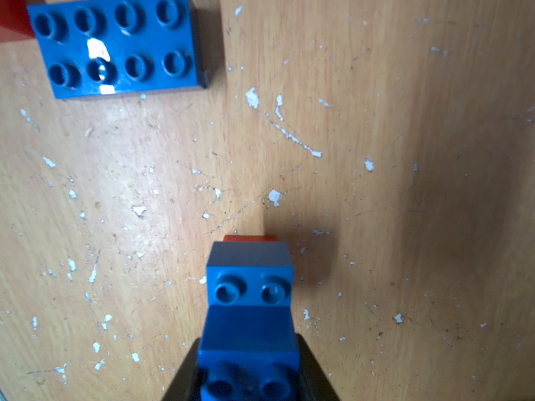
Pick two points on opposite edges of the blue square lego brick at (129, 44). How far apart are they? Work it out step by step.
True span ~ 6.4 cm
Edge pixels: (41, 51), (197, 39)
Span in pixels = sqrt((197 - 41)**2 + (51 - 39)**2) = 156 px
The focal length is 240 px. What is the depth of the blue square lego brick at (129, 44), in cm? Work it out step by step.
Distance = focal length * true span / span in pixels = 240 * 6.4 / 156 = 9.8 cm
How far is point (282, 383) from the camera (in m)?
0.073
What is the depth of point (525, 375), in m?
0.175
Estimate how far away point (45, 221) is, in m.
0.144
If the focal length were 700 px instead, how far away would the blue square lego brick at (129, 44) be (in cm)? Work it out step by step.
Distance = focal length * true span / span in pixels = 700 * 6.4 / 156 = 28.7 cm
